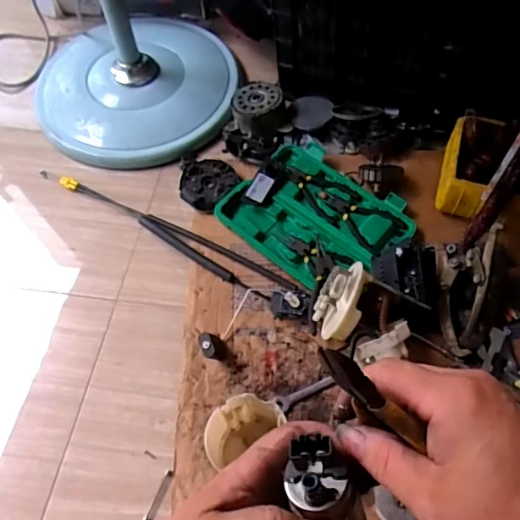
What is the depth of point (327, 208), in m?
0.86
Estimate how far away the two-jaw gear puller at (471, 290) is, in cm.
78.4
